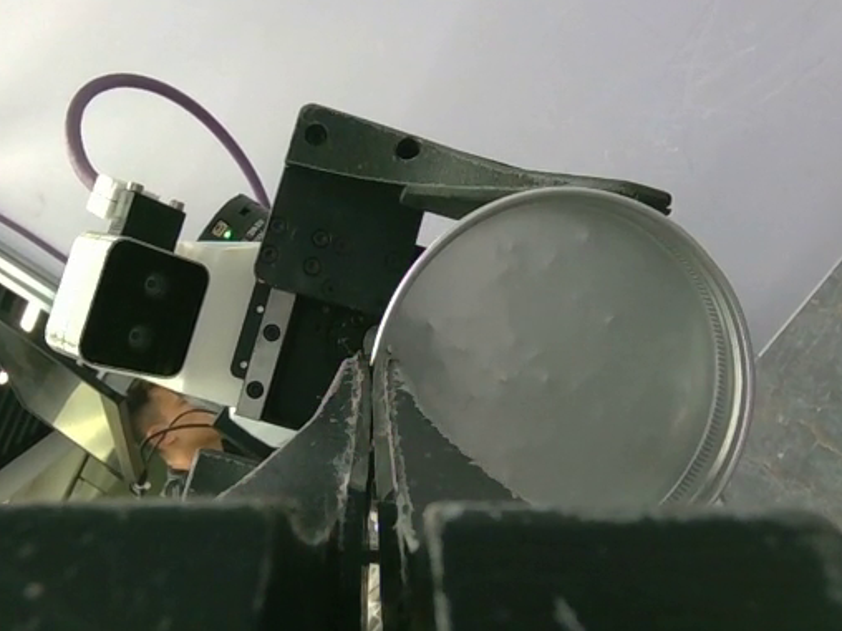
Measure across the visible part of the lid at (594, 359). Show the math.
Actual size ~ 8.4 cm
Edge pixels: (442, 237), (732, 469)
Apparent size = sqrt((732 - 442)**2 + (469 - 237)**2) = 371 px
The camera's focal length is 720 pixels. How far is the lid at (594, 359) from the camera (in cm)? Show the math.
Distance from the camera = focal length * actual size / apparent size = 720 * 8.4 / 371 = 16.3 cm
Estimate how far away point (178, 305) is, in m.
0.244
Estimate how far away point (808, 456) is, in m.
0.503
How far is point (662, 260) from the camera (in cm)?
16.1
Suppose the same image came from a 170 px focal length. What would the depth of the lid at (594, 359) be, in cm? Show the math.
Distance from the camera = focal length * actual size / apparent size = 170 * 8.4 / 371 = 3.8 cm
